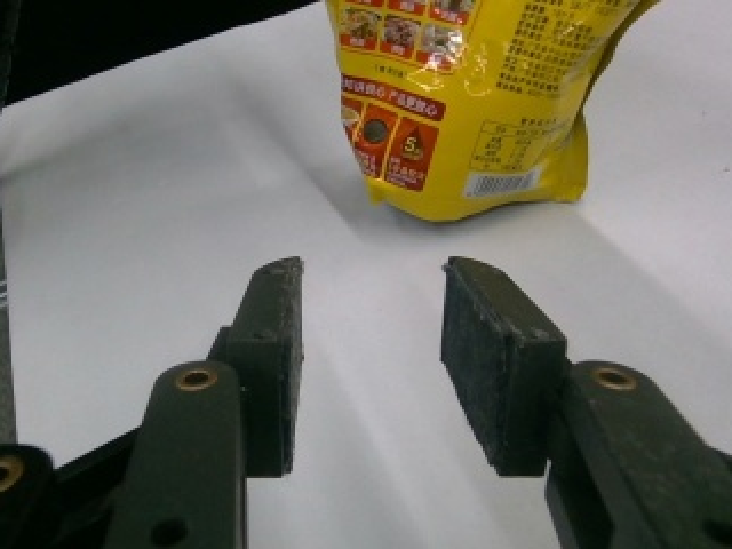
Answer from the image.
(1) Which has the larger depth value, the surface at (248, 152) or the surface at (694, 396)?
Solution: surface at (248, 152)
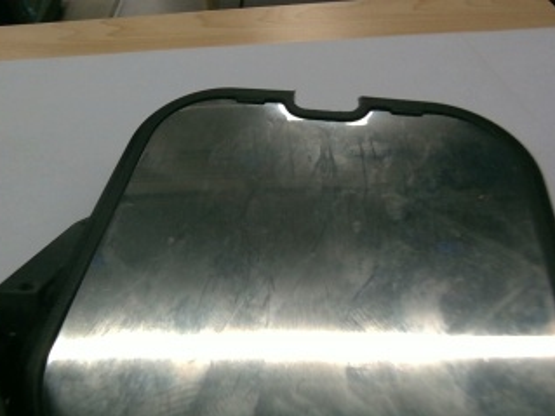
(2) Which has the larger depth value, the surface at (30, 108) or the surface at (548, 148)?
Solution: surface at (30, 108)
